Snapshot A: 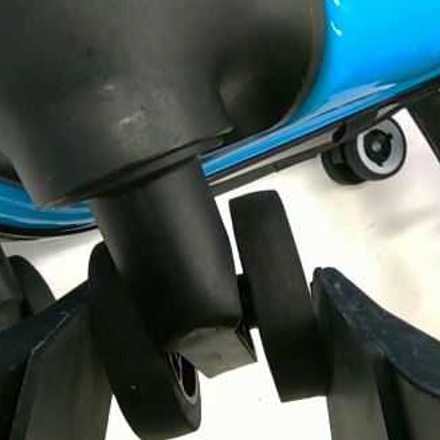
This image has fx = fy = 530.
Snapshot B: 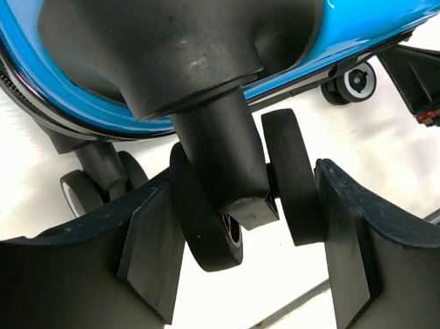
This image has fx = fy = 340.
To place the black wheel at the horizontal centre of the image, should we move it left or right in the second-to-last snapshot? Left.
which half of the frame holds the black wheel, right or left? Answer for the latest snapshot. Right.
